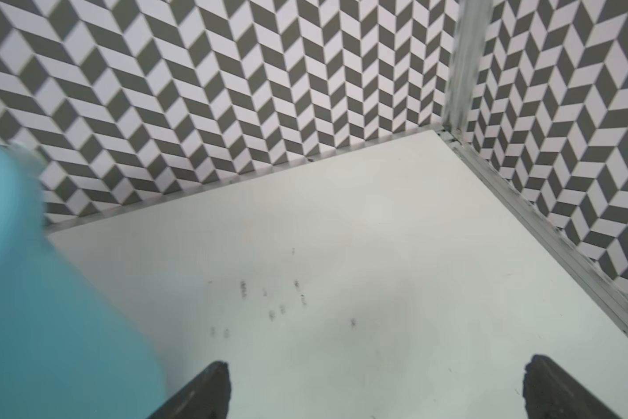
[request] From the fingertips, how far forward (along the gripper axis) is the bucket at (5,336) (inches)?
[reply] 0.3
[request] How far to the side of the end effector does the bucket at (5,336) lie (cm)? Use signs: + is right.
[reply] -12.7
